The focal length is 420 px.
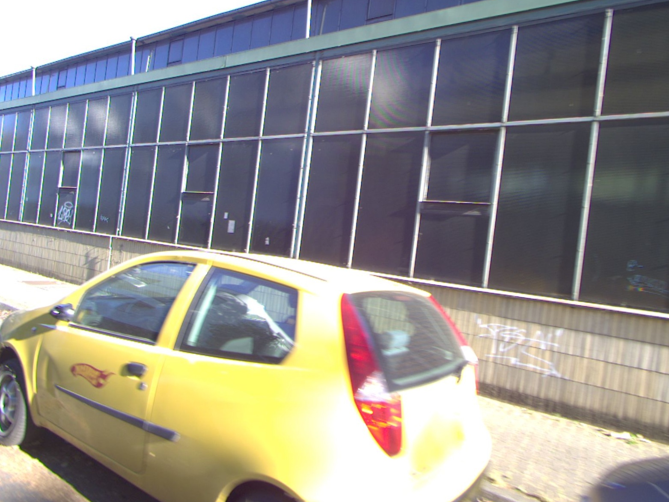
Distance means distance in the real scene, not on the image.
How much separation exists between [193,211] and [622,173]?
6820 mm

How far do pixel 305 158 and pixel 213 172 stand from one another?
2.14 metres

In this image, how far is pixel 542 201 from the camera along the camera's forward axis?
15.3 feet

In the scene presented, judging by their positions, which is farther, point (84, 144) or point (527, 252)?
point (84, 144)

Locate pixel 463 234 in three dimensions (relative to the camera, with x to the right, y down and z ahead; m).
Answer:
(1.61, -0.20, 5.17)

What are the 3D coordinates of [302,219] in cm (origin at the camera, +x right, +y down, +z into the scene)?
(-49, -48, 670)

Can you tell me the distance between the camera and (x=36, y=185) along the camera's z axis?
12048 mm

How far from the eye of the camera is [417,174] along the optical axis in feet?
18.3

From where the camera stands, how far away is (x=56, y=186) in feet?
37.0

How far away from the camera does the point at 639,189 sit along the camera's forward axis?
4.16 m

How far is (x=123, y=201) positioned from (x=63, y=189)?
2763 millimetres

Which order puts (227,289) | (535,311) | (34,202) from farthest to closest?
(34,202), (535,311), (227,289)

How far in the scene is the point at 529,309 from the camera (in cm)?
460

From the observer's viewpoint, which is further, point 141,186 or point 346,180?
point 141,186

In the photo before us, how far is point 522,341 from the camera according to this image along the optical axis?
15.1 feet

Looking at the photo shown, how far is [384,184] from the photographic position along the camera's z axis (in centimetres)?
591

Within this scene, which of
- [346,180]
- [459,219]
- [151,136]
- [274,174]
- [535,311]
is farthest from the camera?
[151,136]

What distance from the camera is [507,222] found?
16.1 feet

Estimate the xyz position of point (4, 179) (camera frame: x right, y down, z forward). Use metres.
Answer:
(-9.76, -2.04, 13.16)

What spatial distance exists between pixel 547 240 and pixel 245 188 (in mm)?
4864

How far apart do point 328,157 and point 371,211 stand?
3.69 feet

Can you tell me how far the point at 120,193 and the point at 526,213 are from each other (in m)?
8.35

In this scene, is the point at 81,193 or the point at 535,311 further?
the point at 81,193
